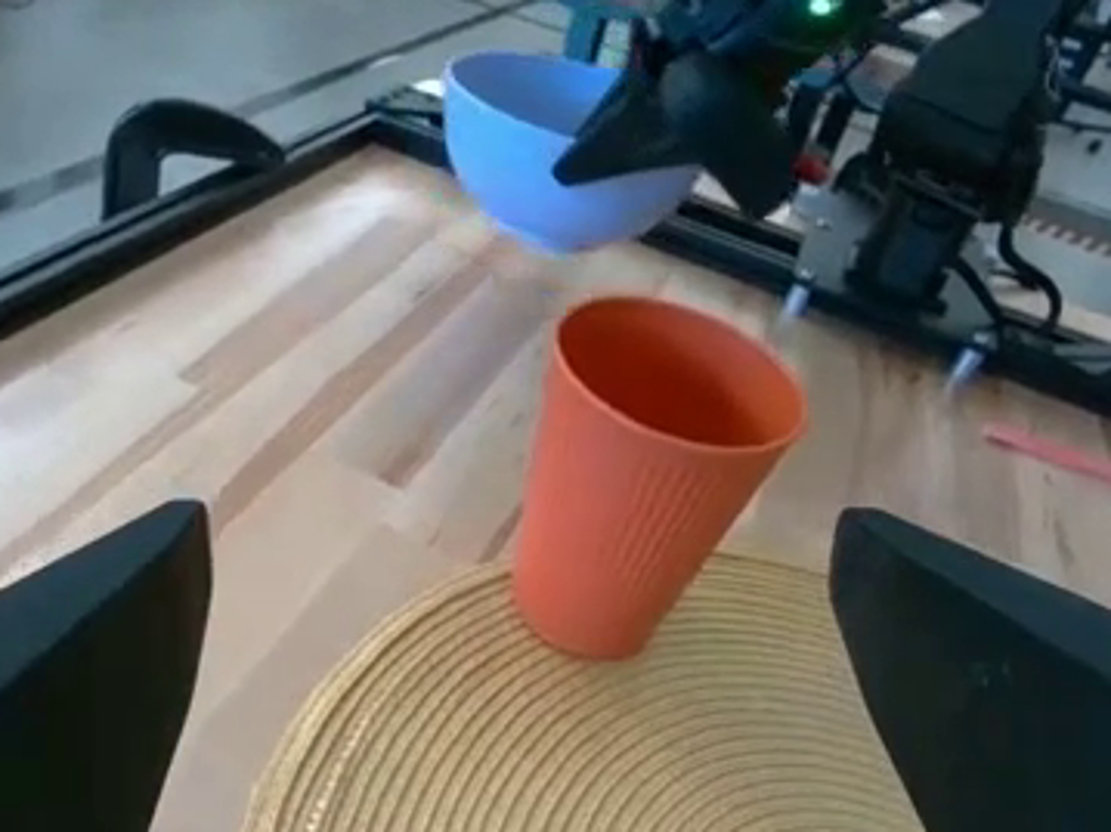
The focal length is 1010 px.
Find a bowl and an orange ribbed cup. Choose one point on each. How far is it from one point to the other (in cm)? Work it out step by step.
Bowl: at (493, 119), depth ≈ 48.5 cm
Orange ribbed cup: at (605, 530), depth ≈ 32.0 cm
Offset across the image ≈ 17.8 cm
Depth offset = 48.5 - 32.0 = 16.5 cm
Distance = √(offset across the image² + depth offset²) = √(17.8² + 16.5²) = 24.3 cm
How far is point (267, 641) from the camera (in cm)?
34.1
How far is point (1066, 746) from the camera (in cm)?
7.3
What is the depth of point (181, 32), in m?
3.753
